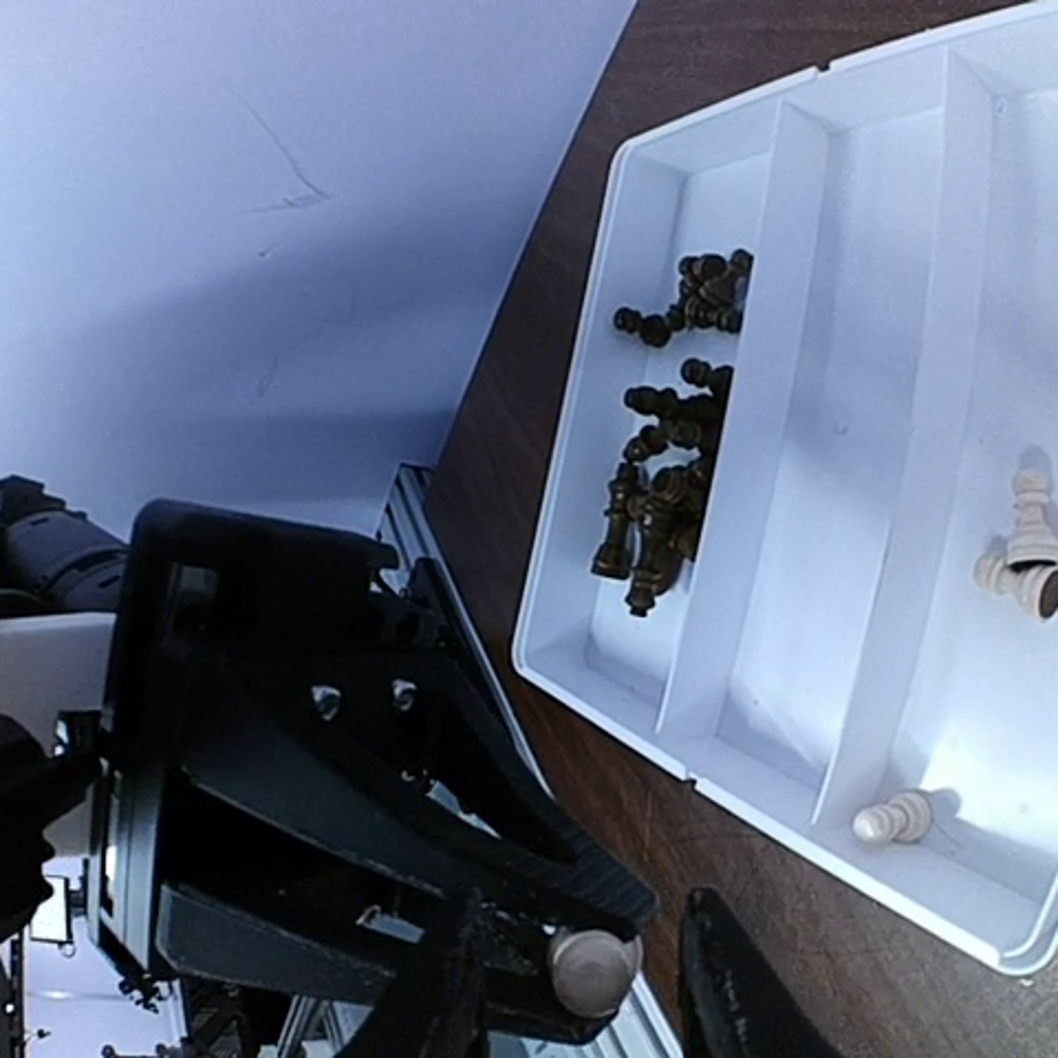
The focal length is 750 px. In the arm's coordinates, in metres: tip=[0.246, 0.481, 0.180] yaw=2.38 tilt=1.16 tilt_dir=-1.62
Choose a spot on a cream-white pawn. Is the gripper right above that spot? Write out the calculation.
Cream-white pawn: pixel (596, 968)
Where the gripper would land: (628, 917)
Gap right in the picture ~ -0.002 m
Gap up in the picture ~ -0.008 m
Picture right, in the arm's axes = (cos(yaw), sin(yaw)) = (cos(2.38), sin(2.38)) = (-0.724, 0.690)
Picture up, in the arm's axes = (-sin(yaw), cos(yaw)) = (-0.690, -0.724)
Move = gap right * picture right + gap up * picture up = -0.002 * (-0.724, 0.690) + (-0.008) * (-0.690, -0.724) = (0.007, 0.004) m
Target = tip + move = (0.246, 0.481) + (0.007, 0.004) = (0.253, 0.485) m
Distance to move = sqrt(0.007**2 + 0.004**2) = 0.008 m
Lined up (within 0.02 m)? 0.008 < 0.02, so yes
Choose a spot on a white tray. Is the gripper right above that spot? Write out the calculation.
White tray: pixel (979, 210)
Where the gripper would land: (628, 917)
Gap right in the picture ~ 0.028 m
Gap up in the picture ~ 0.188 m
Picture right, in the arm's axes = (cos(yaw), sin(yaw)) = (cos(2.38), sin(2.38)) = (-0.724, 0.690)
Picture up, in the arm's axes = (-sin(yaw), cos(yaw)) = (-0.690, -0.724)
Move = gap right * picture right + gap up * picture up = 0.028 * (-0.724, 0.690) + 0.188 * (-0.690, -0.724) = (-0.150, -0.117) m
Target = tip + move = (0.246, 0.481) + (-0.150, -0.117) = (0.096, 0.364) m
Distance to move = sqrt((-0.150)**2 + (-0.117)**2) = 0.190 m
Lined up (within 0.02 m)? 0.190 >= 0.02, so no
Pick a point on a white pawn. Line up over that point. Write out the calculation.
White pawn: pixel (900, 821)
Where the gripper would land: (628, 917)
Gap right in the picture ~ -0.042 m (as if seen from straight overhead; perspective puts the point's pixel right of the landing spot)
Gap up in the picture ~ 0.003 m
Picture right, in the arm's axes = (cos(yaw), sin(yaw)) = (cos(2.38), sin(2.38)) = (-0.724, 0.690)
Picture up, in the arm's axes = (-sin(yaw), cos(yaw)) = (-0.690, -0.724)
Move = gap right * picture right + gap up * picture up = -0.042 * (-0.724, 0.690) + 0.003 * (-0.690, -0.724) = (0.028, -0.031) m
Target = tip + move = (0.246, 0.481) + (0.028, -0.031) = (0.274, 0.450) m
Distance to move = sqrt(0.028**2 + (-0.031)**2) = 0.042 m
Lined up already (within 0.02 m)? 0.042 >= 0.02, so no
